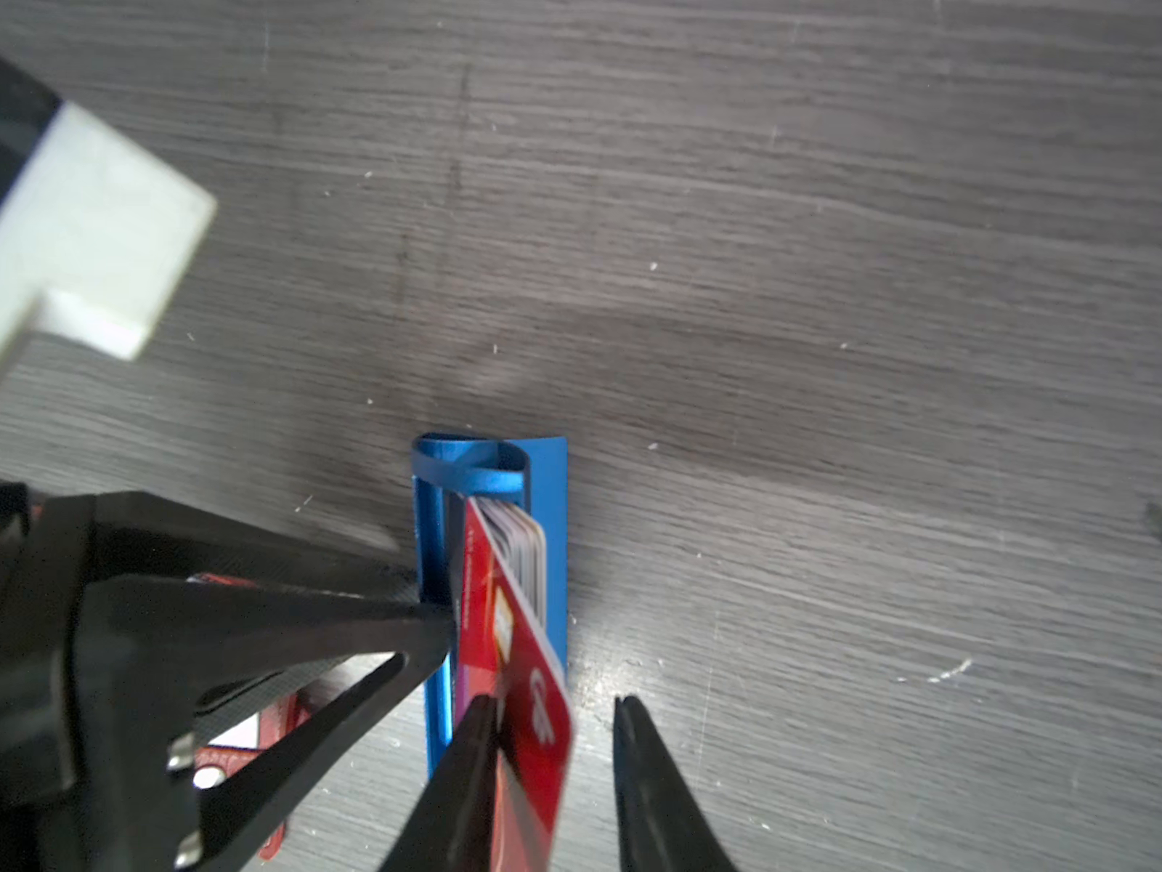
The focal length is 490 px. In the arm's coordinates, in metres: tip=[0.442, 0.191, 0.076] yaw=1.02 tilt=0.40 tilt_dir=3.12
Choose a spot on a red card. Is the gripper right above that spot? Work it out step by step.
Red card: pixel (506, 661)
Spot straight below the gripper: (561, 717)
Gap right in the picture ≈ -0.012 m
Gap up in the picture ≈ 0.008 m
Picture right, in the arm's axes = (cos(yaw), sin(yaw)) = (cos(1.02), sin(1.02)) = (0.523, 0.852)
Picture up, in the arm's axes = (-sin(yaw), cos(yaw)) = (-0.852, 0.523)
Move = gap right · picture right + gap up · picture up = -0.012 · (0.523, 0.852) + 0.008 · (-0.852, 0.523) = (-0.013, -0.006) m
Goal = tip + move = (0.442, 0.191) + (-0.013, -0.006) = (0.429, 0.185) m
Length of the move = √((-0.013)² + (-0.006)²) = 0.014 m
Lined up (within 0.02 m)? 0.014 < 0.02, so yes
